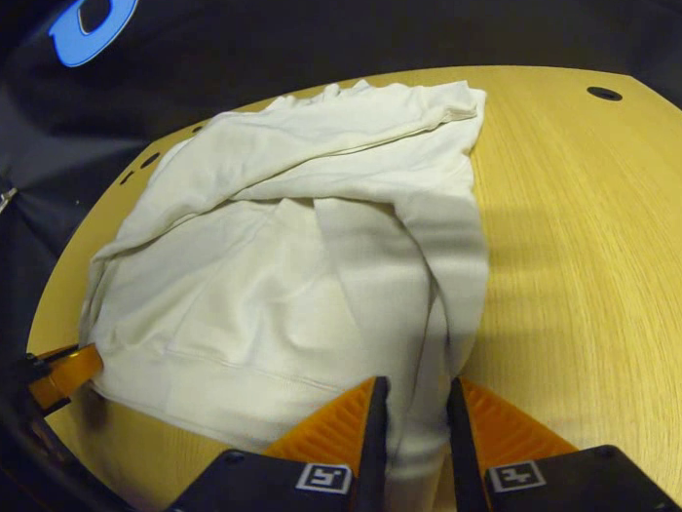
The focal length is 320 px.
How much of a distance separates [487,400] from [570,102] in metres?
0.407

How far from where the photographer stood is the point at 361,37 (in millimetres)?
394

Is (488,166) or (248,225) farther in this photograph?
(248,225)

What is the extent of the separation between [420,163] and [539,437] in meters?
0.228

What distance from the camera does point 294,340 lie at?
0.612 feet

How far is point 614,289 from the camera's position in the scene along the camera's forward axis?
0.134m

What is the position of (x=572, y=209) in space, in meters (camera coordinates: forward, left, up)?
(0.181, -0.168, 0.040)

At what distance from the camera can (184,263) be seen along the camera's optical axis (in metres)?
0.277

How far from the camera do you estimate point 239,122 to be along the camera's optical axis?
341mm

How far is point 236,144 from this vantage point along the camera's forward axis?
0.322 meters

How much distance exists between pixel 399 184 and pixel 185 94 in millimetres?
590

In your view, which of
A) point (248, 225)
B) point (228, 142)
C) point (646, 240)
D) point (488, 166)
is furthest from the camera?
point (228, 142)

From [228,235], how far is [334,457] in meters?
0.239

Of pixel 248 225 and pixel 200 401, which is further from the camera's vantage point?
pixel 248 225

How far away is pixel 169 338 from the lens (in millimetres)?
220

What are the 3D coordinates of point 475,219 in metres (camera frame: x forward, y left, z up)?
(0.191, -0.088, 0.027)

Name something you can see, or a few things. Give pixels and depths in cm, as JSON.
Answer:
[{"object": "table", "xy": [641, 261], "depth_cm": 13.4}]

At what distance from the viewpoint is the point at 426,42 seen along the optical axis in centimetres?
38.6
